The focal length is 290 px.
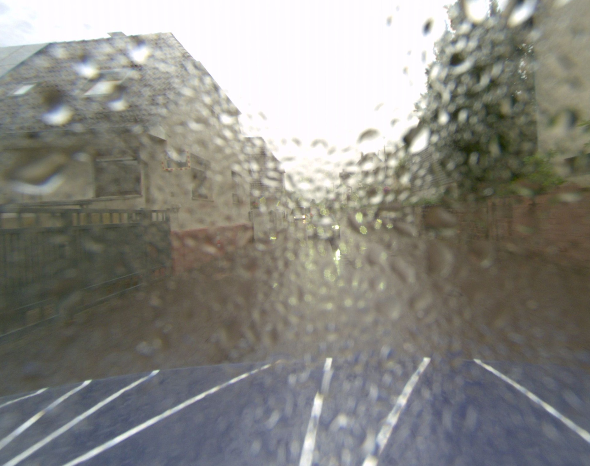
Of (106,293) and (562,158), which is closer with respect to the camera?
(106,293)

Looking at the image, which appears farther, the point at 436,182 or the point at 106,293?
the point at 436,182

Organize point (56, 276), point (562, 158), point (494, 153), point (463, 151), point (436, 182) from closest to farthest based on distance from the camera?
point (56, 276) → point (562, 158) → point (494, 153) → point (463, 151) → point (436, 182)

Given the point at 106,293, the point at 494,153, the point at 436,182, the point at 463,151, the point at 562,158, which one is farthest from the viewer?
the point at 436,182

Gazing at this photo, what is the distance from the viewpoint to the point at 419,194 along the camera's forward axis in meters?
17.4

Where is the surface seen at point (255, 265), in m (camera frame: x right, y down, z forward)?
(-1.18, 1.00, 9.52)

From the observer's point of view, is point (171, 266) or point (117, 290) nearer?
point (117, 290)

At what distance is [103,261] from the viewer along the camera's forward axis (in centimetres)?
554

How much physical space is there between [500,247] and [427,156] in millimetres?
9881

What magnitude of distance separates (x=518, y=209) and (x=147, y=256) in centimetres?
851

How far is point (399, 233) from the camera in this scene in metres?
15.2

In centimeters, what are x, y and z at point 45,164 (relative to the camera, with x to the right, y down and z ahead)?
(-621, -178, 807)

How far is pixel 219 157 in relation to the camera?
1101 cm

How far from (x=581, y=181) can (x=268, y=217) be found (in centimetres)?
1607

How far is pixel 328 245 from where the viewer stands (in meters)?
13.8

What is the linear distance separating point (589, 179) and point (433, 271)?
13.0 feet

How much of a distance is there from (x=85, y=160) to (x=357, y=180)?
45.0 m

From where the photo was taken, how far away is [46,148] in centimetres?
765

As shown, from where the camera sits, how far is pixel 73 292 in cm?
498

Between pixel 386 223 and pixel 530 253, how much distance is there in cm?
1910

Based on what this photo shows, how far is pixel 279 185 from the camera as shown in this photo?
2689cm

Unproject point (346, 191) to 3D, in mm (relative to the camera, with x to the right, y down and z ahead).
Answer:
(9523, -7473, 50368)

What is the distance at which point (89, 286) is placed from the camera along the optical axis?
207 inches
